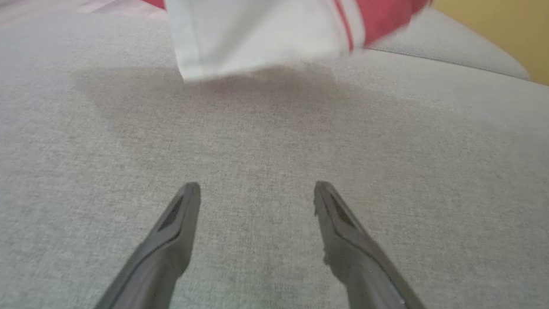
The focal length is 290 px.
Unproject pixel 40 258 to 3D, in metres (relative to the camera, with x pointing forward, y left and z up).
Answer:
(0.122, 0.109, -0.048)

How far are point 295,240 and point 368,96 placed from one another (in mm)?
178

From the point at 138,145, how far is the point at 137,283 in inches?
5.28

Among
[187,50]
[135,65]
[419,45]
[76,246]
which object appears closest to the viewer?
[76,246]

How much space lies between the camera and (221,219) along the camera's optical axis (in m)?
0.153

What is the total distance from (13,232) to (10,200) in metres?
0.021

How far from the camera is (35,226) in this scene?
0.433 ft

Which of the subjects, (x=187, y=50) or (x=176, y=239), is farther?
(x=187, y=50)

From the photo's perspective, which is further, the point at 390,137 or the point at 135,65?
the point at 135,65

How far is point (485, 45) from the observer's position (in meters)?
0.737

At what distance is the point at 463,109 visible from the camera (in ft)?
0.956

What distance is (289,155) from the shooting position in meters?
0.197

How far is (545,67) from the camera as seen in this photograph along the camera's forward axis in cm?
70.7

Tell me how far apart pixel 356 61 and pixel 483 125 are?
0.487ft

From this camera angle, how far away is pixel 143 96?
22.3cm

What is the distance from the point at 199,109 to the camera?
0.219 m

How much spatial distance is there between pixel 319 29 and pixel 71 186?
18.6 cm

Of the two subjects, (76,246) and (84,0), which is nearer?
(76,246)

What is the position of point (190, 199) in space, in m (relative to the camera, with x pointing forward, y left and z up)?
(0.094, 0.028, -0.015)

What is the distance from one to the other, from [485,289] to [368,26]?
17.4 centimetres

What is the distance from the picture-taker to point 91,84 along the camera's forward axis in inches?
8.89

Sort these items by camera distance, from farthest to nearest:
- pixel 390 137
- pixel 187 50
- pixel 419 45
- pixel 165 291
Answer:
pixel 419 45
pixel 390 137
pixel 187 50
pixel 165 291

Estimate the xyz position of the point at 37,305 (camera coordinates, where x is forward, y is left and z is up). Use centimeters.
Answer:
(11.0, 10.0, -6.4)
